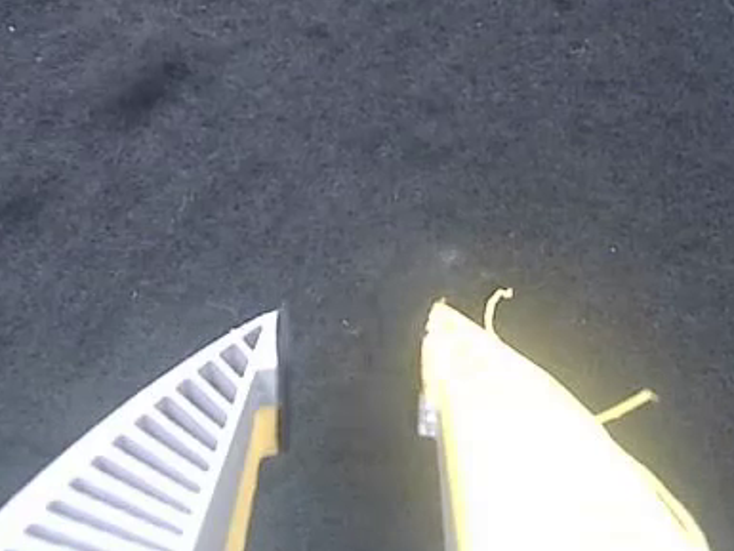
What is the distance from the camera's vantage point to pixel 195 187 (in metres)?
0.177

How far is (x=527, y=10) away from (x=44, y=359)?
135 millimetres

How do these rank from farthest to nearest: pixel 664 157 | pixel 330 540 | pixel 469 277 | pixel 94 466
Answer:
pixel 664 157, pixel 469 277, pixel 330 540, pixel 94 466

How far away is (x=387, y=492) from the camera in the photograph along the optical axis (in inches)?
6.53

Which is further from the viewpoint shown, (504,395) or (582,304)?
(582,304)

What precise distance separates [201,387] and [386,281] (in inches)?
2.90

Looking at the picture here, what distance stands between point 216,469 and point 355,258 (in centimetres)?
8.8

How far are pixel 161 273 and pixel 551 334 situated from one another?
81mm

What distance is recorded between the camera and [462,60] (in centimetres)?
20.0

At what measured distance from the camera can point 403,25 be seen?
19.9cm

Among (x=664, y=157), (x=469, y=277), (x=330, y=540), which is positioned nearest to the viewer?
(x=330, y=540)

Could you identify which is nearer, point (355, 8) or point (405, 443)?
point (405, 443)

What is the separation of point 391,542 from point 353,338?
39mm

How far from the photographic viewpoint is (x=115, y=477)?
94 millimetres

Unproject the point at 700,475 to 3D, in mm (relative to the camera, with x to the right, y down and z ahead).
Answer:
(68, 40, 180)

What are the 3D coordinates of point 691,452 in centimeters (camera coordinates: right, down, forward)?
(6.6, 3.6, 18.1)

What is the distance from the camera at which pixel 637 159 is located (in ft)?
0.660

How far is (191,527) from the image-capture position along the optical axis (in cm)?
8.8

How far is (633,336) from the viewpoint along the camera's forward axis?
0.187m

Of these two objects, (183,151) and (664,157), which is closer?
(183,151)

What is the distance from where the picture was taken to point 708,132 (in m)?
0.208

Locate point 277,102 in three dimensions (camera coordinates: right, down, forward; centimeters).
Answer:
(-1.9, -3.8, 18.6)

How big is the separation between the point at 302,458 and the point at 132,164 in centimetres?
6.8
